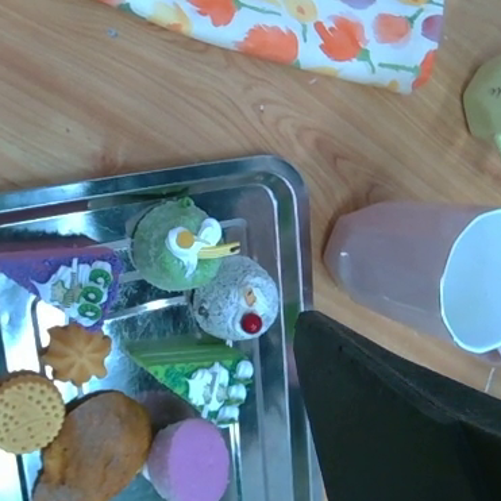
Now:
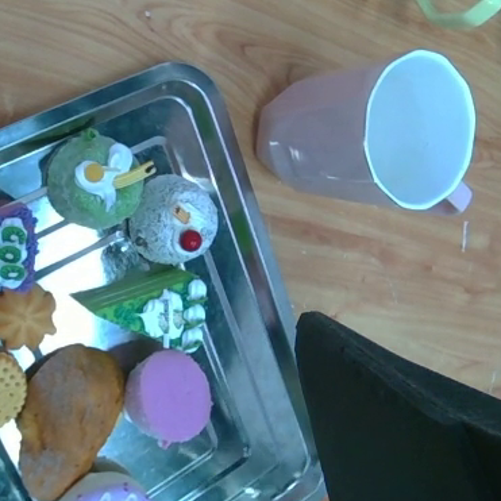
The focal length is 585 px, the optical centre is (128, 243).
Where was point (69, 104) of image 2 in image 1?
[174, 170]
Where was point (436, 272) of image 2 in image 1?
hidden
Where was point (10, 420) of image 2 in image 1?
[38, 448]
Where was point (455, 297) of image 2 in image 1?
hidden
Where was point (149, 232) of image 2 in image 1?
[213, 305]
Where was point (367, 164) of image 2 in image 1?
[439, 299]
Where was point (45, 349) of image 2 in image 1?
[87, 388]
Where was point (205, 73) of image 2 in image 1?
[299, 173]
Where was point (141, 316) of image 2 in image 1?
[188, 382]
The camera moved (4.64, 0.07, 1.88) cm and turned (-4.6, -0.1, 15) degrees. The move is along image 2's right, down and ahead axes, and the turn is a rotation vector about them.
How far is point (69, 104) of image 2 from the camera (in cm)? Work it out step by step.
In image 1: (174, 170)
Lens distortion: small
Without the rotation = (174, 170) rotated by (4.6, 0.1, -15) degrees = (149, 112)
Parallax in x = 149 - 69 = 80 px
Pixels from centre = 149 - 128 = 21 px
Depth = (focal length × move right - pixels from centre × move ahead) / parallax = (585 × 4.64 - 21 × 1.88) / 80 = (2714.4 - 39.48) / 80 = 2674.92 / 80 = 33.4 cm
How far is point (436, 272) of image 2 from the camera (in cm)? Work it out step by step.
In image 1: hidden, so can't triangulate
Depth by eye ≈ 48.5 cm
